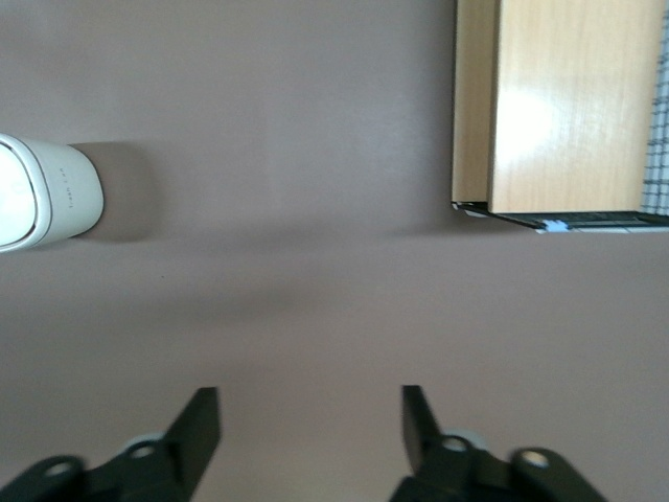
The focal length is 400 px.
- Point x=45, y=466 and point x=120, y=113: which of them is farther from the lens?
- Point x=120, y=113, by depth.
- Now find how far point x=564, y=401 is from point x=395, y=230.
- Just about 15.1in.
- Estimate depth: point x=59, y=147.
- It's 19.6in away.
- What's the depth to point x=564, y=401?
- Close to 24.7in.
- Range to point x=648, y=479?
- About 25.7in.
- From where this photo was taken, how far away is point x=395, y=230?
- 22.8in from the camera.
